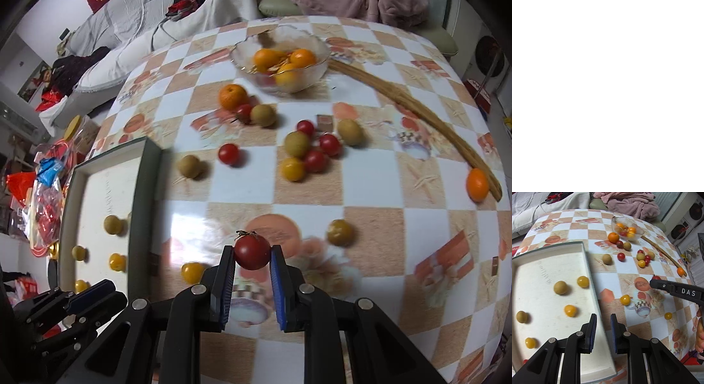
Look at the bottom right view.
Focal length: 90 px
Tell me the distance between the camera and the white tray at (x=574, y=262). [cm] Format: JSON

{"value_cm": 20}

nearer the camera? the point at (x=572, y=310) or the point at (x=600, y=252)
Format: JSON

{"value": "point at (x=572, y=310)"}

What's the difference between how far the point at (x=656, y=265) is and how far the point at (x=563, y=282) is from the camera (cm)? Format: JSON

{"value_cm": 13}

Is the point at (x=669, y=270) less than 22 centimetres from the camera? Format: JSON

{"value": false}

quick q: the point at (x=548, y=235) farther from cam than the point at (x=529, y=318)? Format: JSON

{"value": true}

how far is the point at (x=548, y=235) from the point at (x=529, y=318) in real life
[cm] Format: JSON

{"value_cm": 26}

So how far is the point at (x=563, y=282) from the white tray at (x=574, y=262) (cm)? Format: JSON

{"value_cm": 7}

